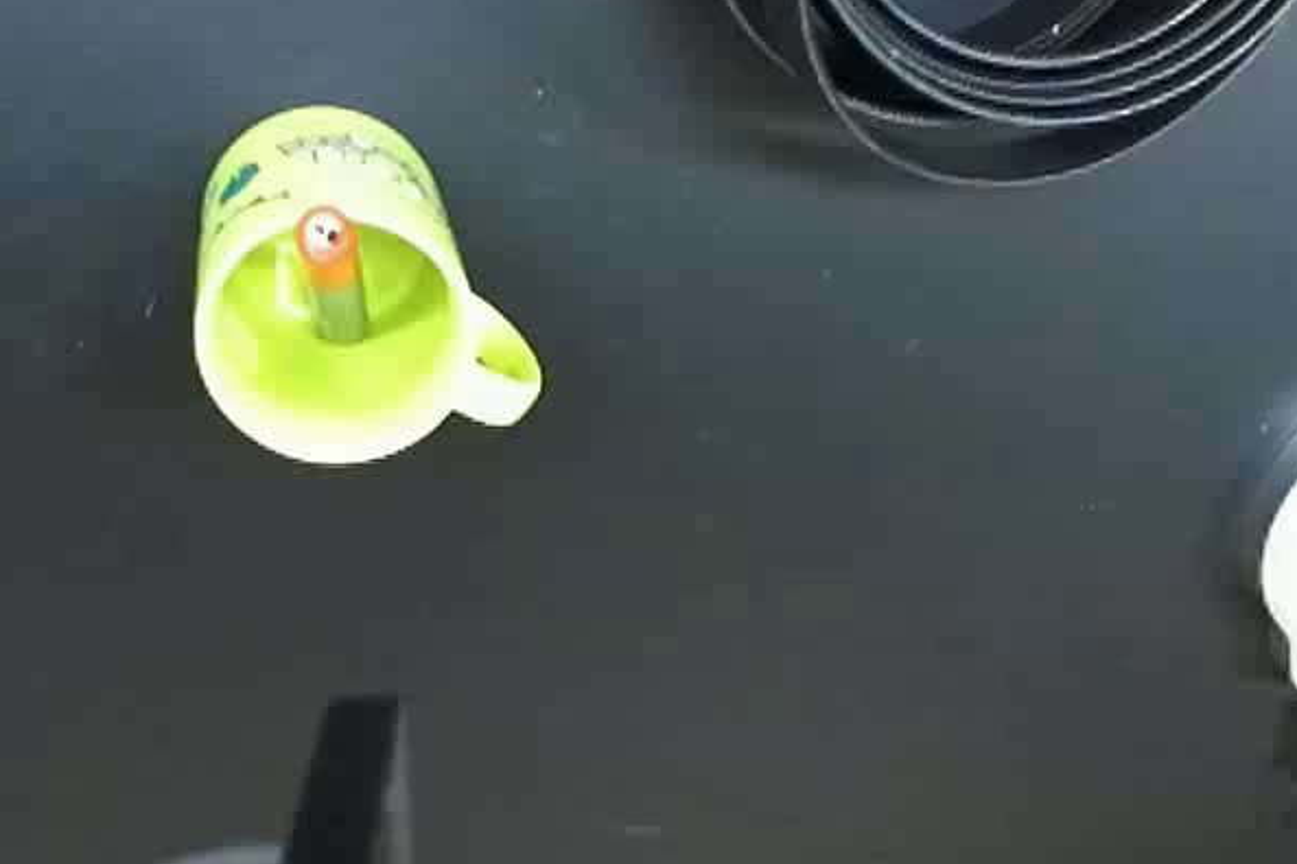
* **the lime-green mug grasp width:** 9.1 cm.
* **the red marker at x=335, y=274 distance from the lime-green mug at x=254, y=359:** 7.6 cm.
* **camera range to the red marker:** 47.9 cm.
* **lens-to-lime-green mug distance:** 54.3 cm.
